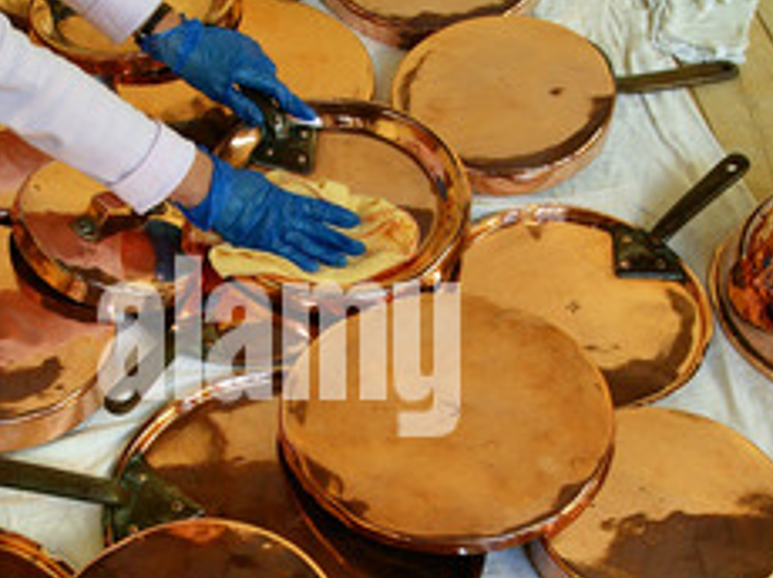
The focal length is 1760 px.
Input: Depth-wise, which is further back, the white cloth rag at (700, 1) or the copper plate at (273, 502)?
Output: The white cloth rag sits farther back.
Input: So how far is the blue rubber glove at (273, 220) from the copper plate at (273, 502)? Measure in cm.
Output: I'd say 29.2 cm.
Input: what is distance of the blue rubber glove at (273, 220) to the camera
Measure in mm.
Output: Around 1777 mm.
